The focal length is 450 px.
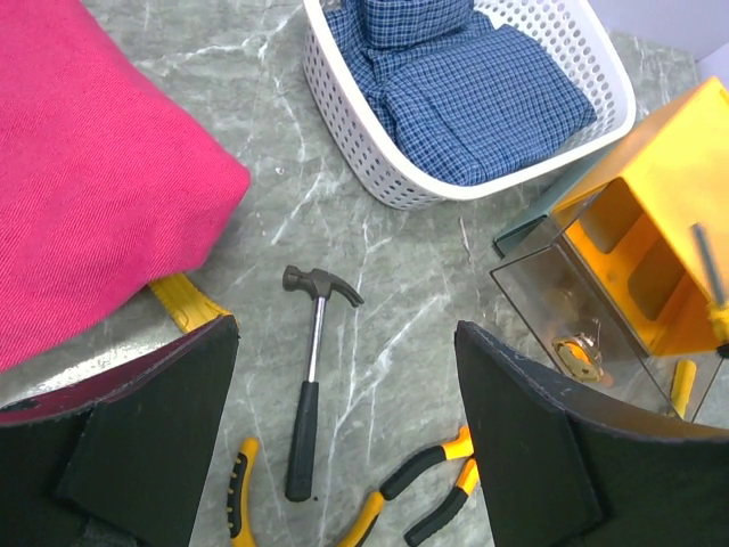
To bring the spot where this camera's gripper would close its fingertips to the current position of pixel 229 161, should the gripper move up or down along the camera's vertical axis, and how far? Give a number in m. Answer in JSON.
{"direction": "up", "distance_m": 0.090}

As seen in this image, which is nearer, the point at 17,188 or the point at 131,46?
the point at 17,188

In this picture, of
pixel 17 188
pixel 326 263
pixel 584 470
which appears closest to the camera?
pixel 584 470

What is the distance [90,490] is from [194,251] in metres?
0.189

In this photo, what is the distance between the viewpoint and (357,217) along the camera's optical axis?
1.293 ft

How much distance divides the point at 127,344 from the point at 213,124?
18.5cm

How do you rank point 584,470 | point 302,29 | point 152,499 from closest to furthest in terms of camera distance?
point 584,470
point 152,499
point 302,29

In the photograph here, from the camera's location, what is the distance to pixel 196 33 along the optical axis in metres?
0.378

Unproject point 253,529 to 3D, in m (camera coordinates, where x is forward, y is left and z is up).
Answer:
(0.294, 0.073, -0.168)

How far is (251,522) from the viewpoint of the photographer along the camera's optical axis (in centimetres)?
29.5

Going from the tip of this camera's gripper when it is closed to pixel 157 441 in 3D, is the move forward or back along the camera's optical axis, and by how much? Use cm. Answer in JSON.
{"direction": "back", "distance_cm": 5.5}

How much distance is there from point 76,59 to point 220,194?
0.122 metres

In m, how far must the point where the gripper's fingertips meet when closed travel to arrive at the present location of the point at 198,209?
0.144

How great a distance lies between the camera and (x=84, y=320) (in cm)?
23.8

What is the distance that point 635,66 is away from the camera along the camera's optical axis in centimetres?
67.8

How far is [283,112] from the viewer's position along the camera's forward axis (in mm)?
392

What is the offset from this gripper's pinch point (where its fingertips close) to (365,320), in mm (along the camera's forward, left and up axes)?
(221, -8, -19)

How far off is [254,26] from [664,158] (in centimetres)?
37.1

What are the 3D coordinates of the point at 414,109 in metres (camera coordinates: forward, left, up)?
(0.390, -0.045, 0.146)

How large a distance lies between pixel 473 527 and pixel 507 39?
0.468 metres

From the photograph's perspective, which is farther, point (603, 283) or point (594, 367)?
point (603, 283)

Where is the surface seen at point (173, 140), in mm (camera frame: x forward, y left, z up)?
(265, 113, 81)

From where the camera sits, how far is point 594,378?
30.2 cm

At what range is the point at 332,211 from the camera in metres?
0.385

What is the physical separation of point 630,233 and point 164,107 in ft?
1.342

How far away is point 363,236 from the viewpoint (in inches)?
15.43

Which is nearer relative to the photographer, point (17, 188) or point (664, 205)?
point (17, 188)
